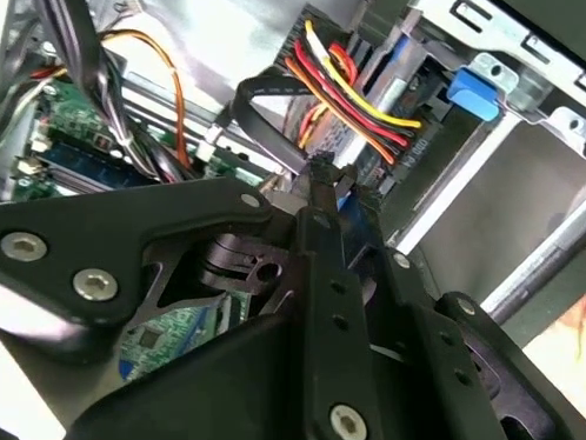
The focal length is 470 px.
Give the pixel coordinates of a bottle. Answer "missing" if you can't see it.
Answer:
missing
